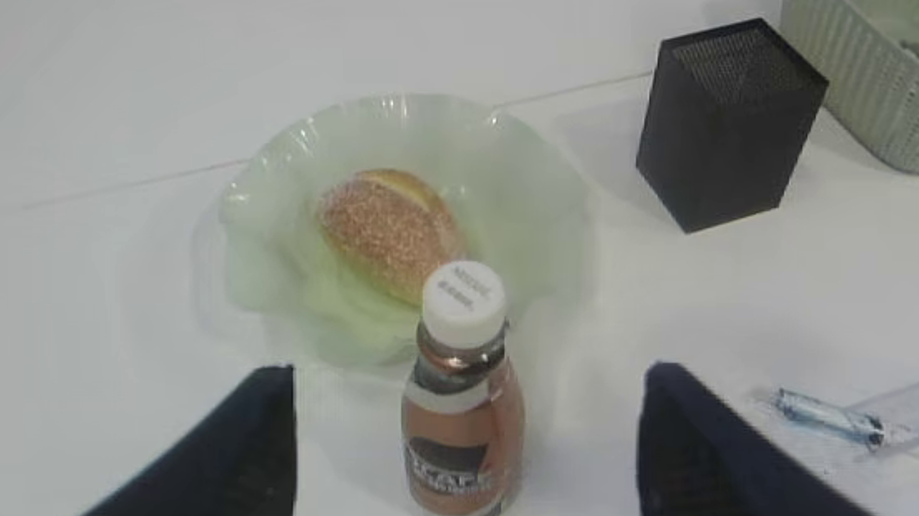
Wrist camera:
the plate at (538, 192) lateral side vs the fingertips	Right.
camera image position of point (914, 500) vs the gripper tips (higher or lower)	Lower.
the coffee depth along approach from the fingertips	18.0 centimetres.
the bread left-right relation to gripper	Left.
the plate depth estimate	51.6 centimetres.
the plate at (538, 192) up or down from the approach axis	Down.
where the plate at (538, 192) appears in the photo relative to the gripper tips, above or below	Above.
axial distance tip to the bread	32.5 centimetres.
